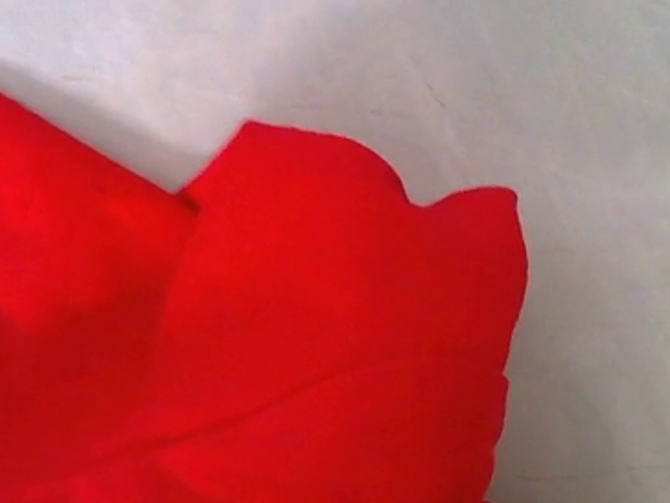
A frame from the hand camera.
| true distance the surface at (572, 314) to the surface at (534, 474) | 0.039 metres. |
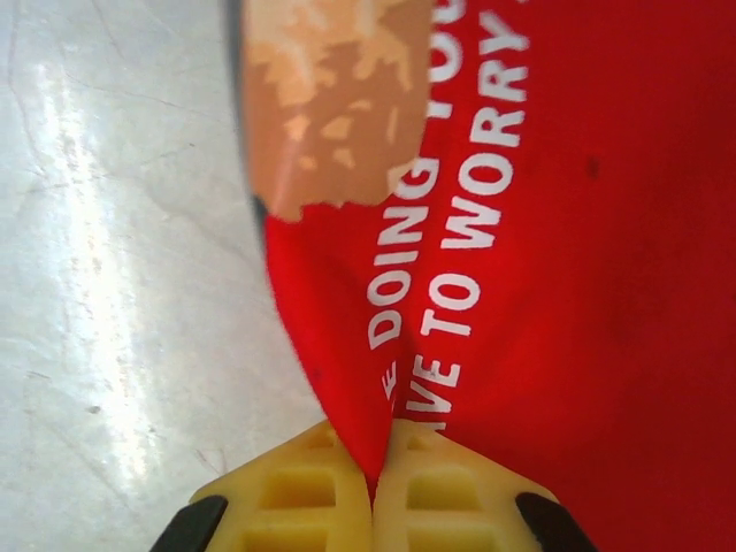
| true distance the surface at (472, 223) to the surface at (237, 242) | 0.048 metres. |
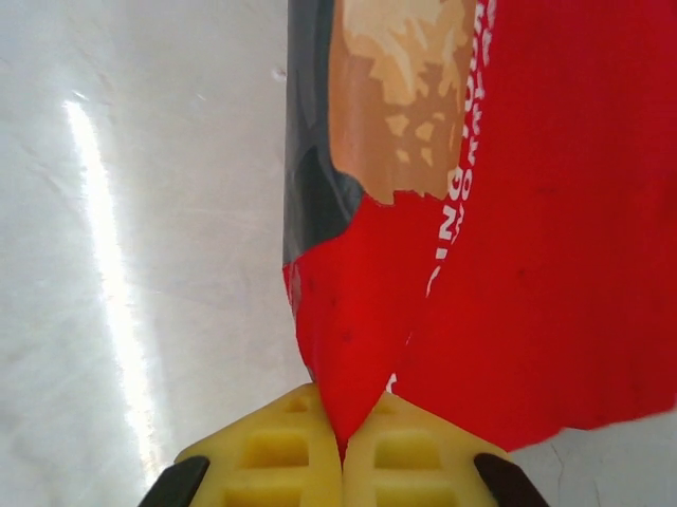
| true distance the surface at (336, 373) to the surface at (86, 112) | 0.156 metres. |
